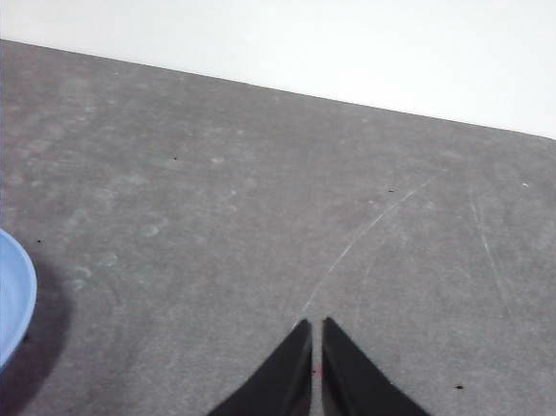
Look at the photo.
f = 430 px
**Question:** Looking at the image, is the blue plate at 16,273 situated on the gripper's left or right?
**Answer:** Left.

**Question:** How far in front of the end effector tip, along its axis, is the blue plate at 16,273?
**Answer:** 120 millimeters.

